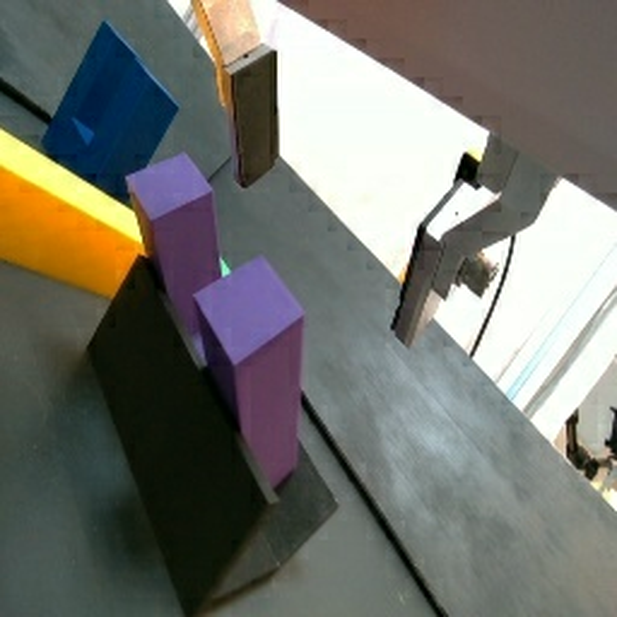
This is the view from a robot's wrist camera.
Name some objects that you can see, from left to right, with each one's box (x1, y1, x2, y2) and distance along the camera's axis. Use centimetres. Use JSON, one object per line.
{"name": "yellow block", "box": [0, 130, 145, 296], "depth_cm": 20.1}
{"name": "blue block", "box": [43, 22, 178, 200], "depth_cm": 28.9}
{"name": "black block holder", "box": [89, 258, 337, 615], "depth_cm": 14.0}
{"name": "purple rectangular block", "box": [125, 154, 222, 340], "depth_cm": 16.6}
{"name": "purple rectangular block", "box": [195, 258, 304, 487], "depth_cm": 13.3}

